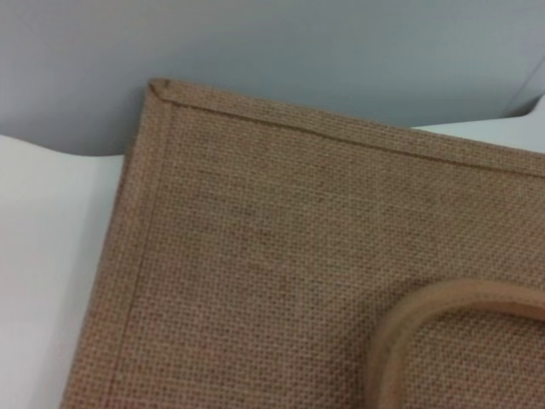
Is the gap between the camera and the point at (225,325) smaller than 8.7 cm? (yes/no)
No.
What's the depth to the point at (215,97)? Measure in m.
Depth: 0.252 m.
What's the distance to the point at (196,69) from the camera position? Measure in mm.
The camera is 251 mm from the point at (196,69).
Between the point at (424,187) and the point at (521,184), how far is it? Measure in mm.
roughly 53 mm
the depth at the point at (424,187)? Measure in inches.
It's about 10.0 in away.
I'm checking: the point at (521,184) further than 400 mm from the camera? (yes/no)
No.
